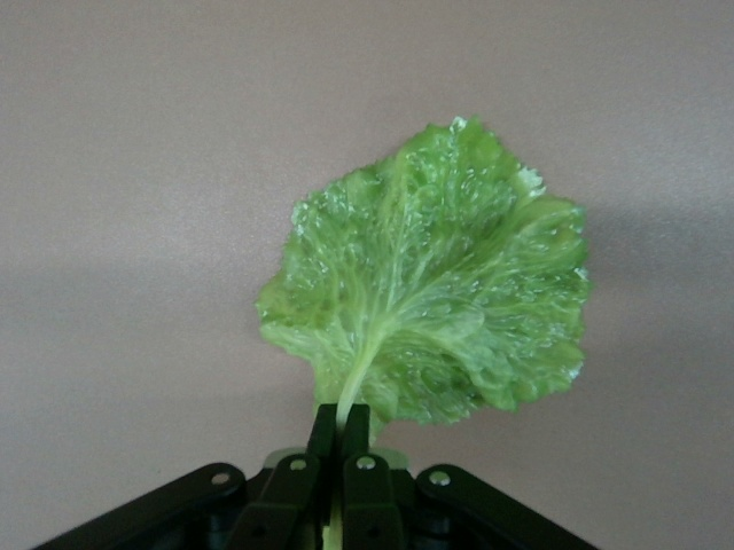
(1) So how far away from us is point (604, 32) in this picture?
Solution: Around 164 mm.
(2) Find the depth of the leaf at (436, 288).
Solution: Around 161 mm.
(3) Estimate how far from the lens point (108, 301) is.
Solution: Around 193 mm.
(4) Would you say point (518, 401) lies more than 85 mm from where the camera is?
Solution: Yes.
